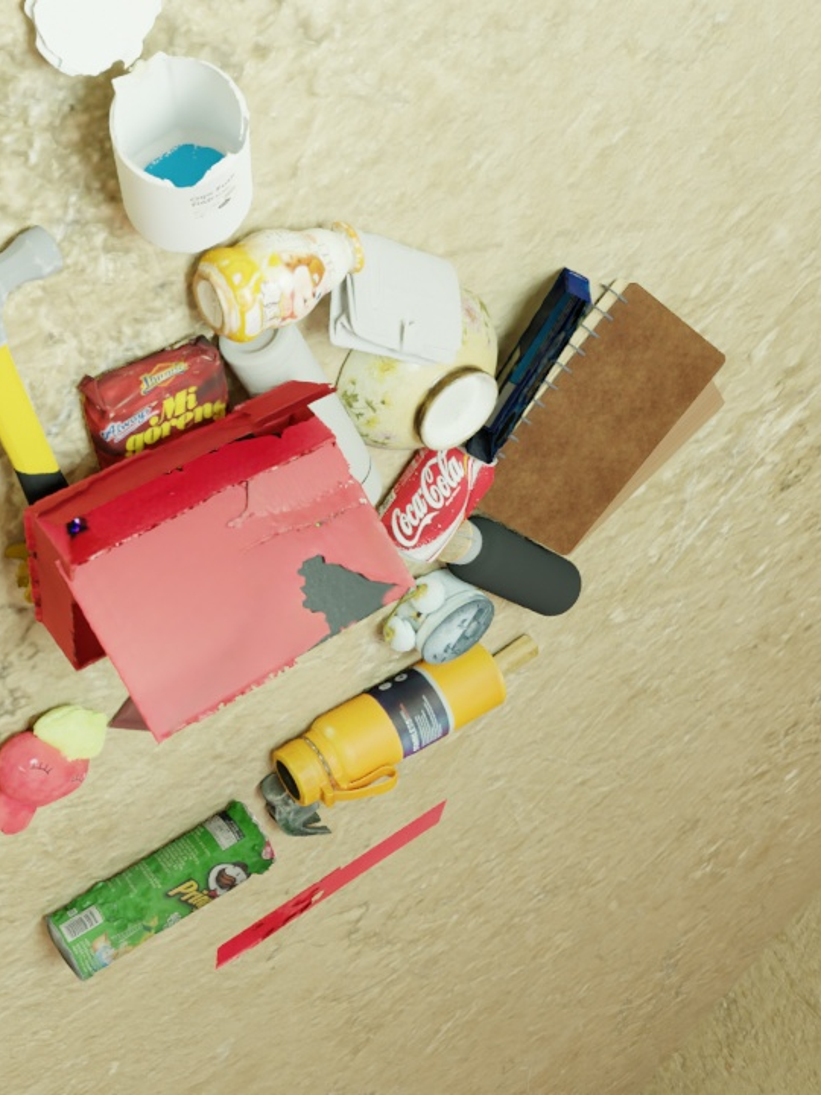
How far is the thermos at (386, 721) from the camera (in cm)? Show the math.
Edges: (285, 790), (535, 647)
Physical span across the line of sight ~ 27.9 cm
Span in the image = sqrt((535 - 285)**2 + (790 - 647)**2) = 288 px
Focal length ~ 1400 px
Depth = focal length * physical span / span in the image = 1400 * 27.9 / 288 = 135.6 cm
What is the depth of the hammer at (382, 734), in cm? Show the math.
Edges: (265, 800), (537, 648)
Physical span across the line of sight ~ 32.3 cm
Span in the image = sqrt((537 - 265)**2 + (800 - 648)**2) = 312 px
Depth = focal length * physical span / span in the image = 1400 * 32.3 / 312 = 144.9 cm
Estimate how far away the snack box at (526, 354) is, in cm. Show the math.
Edges: (584, 275), (472, 454)
Physical span across the line of sight ~ 16.6 cm
Span in the image = sqrt((584 - 472)**2 + (454 - 275)**2) = 211 px
Depth = focal length * physical span / span in the image = 1400 * 16.6 / 211 = 110.1 cm
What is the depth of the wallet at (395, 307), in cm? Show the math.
Edges: (330, 300), (462, 300)
Physical span across the line of sight ~ 9.1 cm
Span in the image = 462 - 330 = 132 px
Depth = focal length * physical span / span in the image = 1400 * 9.1 / 132 = 96.5 cm
